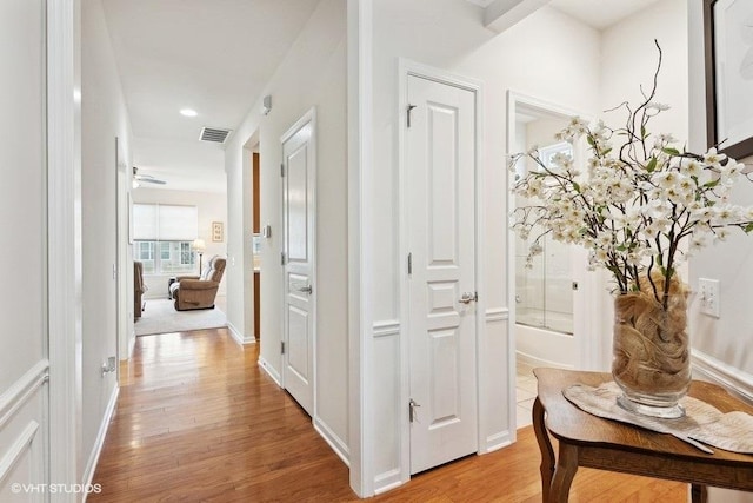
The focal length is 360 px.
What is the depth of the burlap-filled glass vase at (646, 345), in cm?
96.8
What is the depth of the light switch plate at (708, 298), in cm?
121.4
